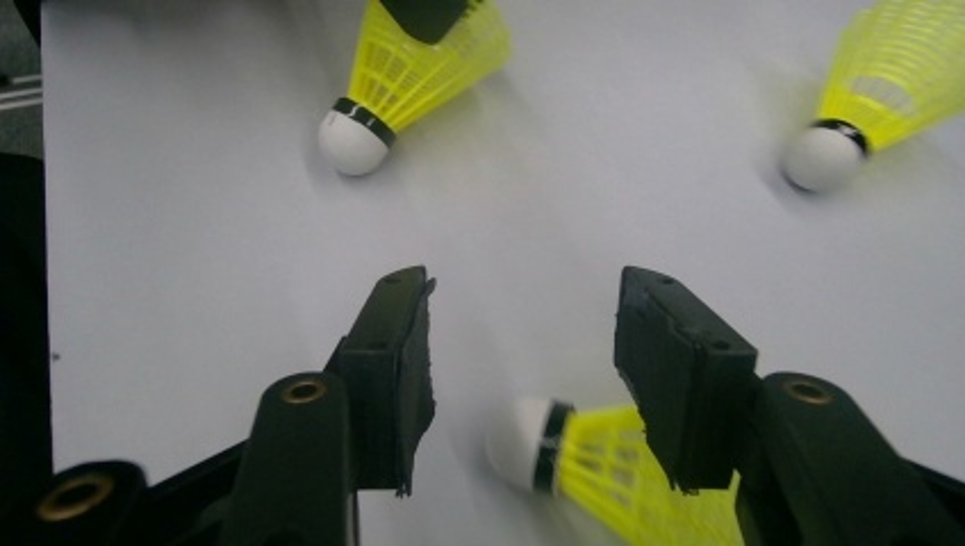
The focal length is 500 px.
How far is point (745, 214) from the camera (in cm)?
21.5
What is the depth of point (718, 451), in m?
0.074
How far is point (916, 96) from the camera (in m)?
0.206
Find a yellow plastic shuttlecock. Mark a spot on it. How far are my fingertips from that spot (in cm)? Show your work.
Where the fingertips would meet: at (520, 301), depth ≈ 11.2 cm
Yellow plastic shuttlecock: at (895, 80), depth ≈ 20.5 cm
Forward = object depth - fingertip depth = 20.5 - 11.2 = 9.3 cm
Right of the fingertips ≈ 16.4 cm
Down from the fingertips ≈ -8.7 cm
Total distance = sqrt(forward^2 + right^2 + down^2) = sqrt(9.3^2 + 16.4^2 + (-8.7)^2) = 20.8 cm
